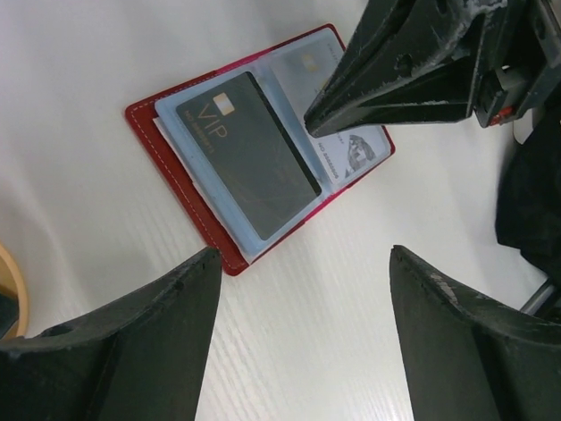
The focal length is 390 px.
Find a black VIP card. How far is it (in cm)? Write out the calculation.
Pixel: (230, 119)
Edges: (210, 89), (295, 214)
Apparent span = √((295 - 210)² + (214 - 89)²) = 151 px
Actual span ≈ 8.6 cm
Distance = focal length × actual span / apparent span = 390 × 8.6 / 151 = 22.2 cm
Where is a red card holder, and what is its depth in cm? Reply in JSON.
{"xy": [140, 113], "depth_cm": 19.8}
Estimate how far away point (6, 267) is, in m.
0.151
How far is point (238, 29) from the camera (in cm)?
23.6
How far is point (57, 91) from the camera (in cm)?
18.0
